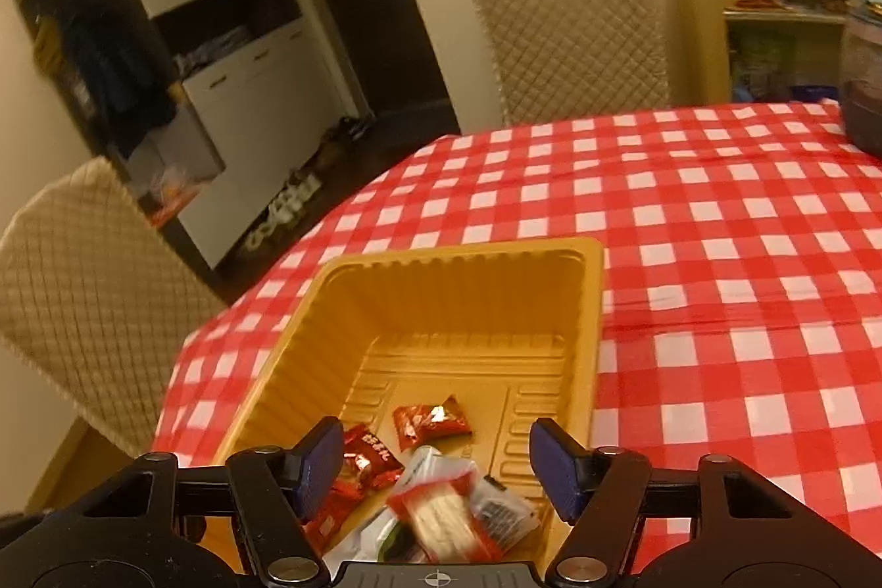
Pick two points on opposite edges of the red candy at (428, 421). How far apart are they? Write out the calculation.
Physical span: about 4.5 cm
Edges: (396, 430), (463, 413)
Apparent span = sqrt((463 - 396)^2 + (430 - 413)^2) = 69 px
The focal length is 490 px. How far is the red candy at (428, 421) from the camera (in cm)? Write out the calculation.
Distance from the camera = focal length * physical span / apparent span = 490 * 4.5 / 69 = 32.0 cm
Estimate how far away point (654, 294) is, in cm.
34.6
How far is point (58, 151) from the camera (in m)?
1.618
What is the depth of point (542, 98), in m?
1.120
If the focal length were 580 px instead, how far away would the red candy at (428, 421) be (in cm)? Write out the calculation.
Distance from the camera = focal length * physical span / apparent span = 580 * 4.5 / 69 = 37.8 cm
